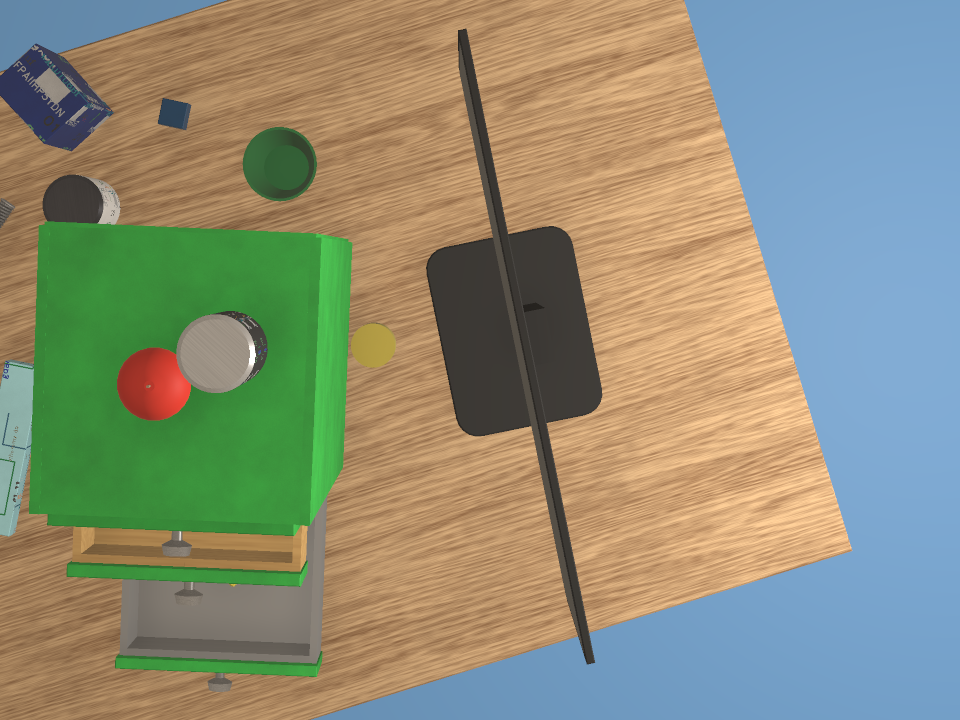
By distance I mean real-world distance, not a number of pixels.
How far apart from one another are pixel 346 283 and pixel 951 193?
49.72 inches

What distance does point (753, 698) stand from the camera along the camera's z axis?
10.731ft

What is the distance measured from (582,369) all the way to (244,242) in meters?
0.637

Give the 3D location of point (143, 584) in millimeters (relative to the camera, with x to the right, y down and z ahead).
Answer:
(-385, 257, 2425)

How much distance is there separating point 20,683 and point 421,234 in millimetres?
692

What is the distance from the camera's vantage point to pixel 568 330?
2418 mm

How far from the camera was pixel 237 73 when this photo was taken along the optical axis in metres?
2.411

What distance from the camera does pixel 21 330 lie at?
7.949 ft

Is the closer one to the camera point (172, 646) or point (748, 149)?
point (172, 646)

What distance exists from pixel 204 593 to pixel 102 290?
632 millimetres

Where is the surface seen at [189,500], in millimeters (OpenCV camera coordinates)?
(-260, 126, 1897)

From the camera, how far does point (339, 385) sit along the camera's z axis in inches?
89.86

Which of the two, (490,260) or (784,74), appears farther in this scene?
(784,74)

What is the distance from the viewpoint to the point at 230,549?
2.107 metres

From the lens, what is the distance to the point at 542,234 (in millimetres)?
2413

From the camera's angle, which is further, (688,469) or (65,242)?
(688,469)

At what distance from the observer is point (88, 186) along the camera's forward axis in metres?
2.294
